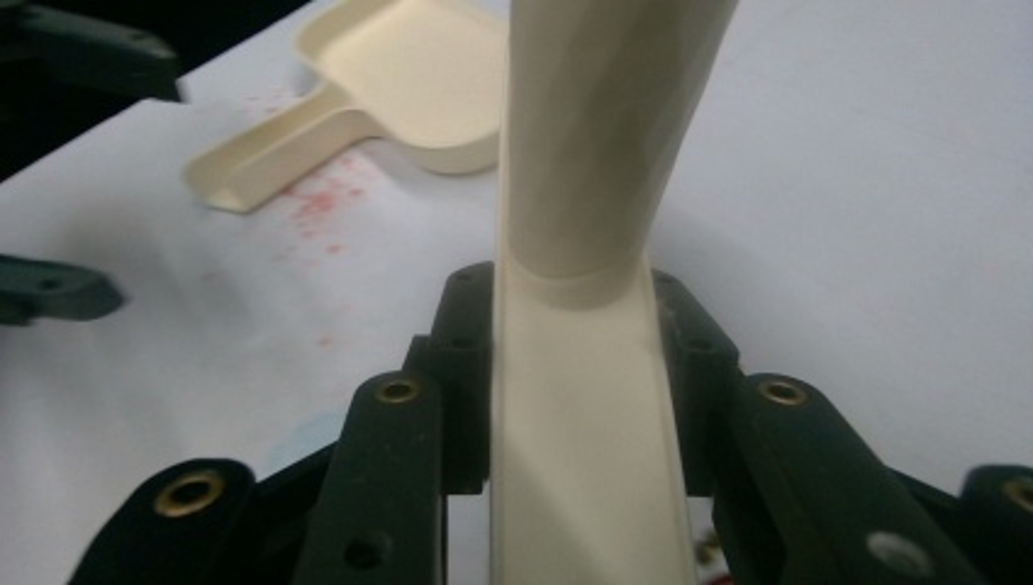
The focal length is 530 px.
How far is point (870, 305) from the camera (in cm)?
16.4
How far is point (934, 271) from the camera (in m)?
0.167
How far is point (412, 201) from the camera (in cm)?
23.2
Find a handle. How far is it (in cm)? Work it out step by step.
Position in the image: (259, 162)
Endpoints: (202, 197), (356, 108)
Apparent size = sqrt((356 - 202)**2 + (197 - 108)**2) = 178 px
Actual size ~ 8.4 cm
Distance = focal length * actual size / apparent size = 530 * 8.4 / 178 = 25.0 cm
